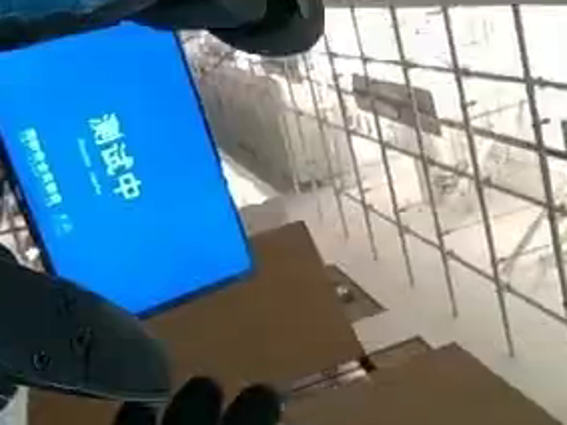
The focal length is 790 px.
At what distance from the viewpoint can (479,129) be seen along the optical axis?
432.9 centimetres

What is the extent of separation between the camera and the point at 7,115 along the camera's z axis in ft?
4.196

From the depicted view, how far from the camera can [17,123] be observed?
4.226 feet

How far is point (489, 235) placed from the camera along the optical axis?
448.5 cm

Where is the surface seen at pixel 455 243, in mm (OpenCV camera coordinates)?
(1013, 176, 4925)

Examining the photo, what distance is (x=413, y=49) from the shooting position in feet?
15.367

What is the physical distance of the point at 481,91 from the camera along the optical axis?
426.3cm

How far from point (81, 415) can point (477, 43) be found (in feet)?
8.900

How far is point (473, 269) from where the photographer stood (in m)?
4.665

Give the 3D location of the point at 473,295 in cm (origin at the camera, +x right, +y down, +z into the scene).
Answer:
(105.8, 46.0, 469.0)

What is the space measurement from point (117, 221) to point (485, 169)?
3.415 m

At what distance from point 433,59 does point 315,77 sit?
118.7 centimetres

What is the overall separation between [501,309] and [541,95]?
1.220 m

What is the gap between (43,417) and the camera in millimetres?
3657

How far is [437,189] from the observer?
16.314ft

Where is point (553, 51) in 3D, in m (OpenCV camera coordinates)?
(1.199, -0.729, 3.668)

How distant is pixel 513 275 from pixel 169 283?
11.097 feet

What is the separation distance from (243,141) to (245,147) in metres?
0.047
